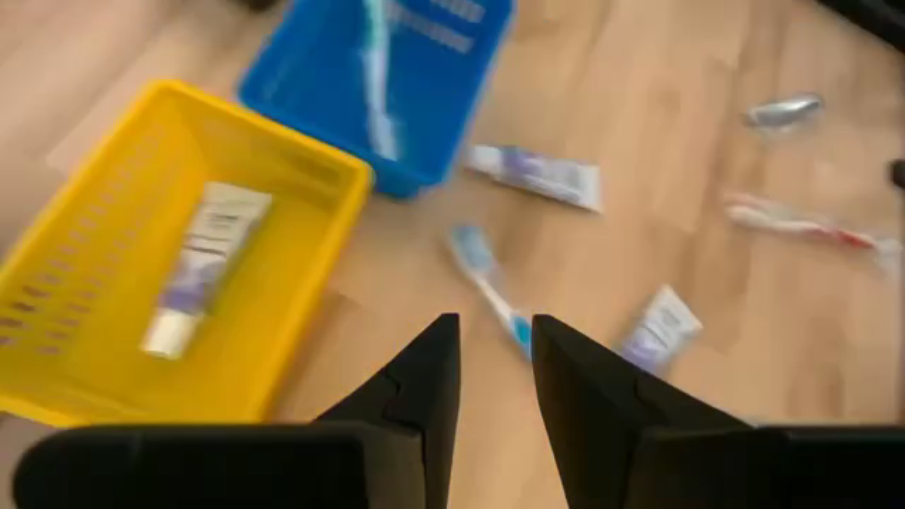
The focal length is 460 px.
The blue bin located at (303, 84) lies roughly 250 millimetres from the fingertips.
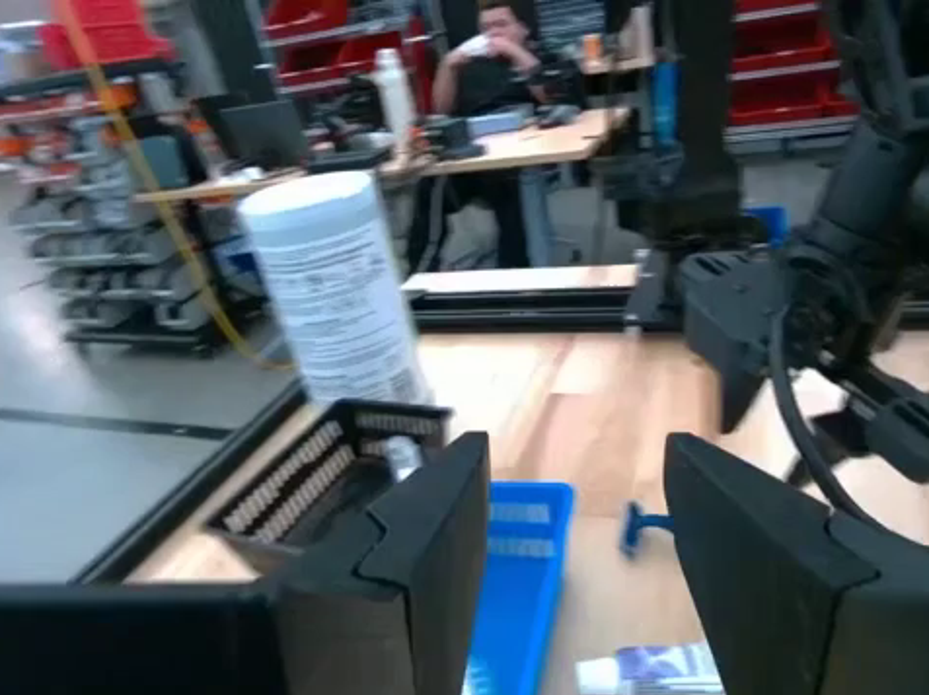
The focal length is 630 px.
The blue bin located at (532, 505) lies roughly 278 millimetres from the fingertips.
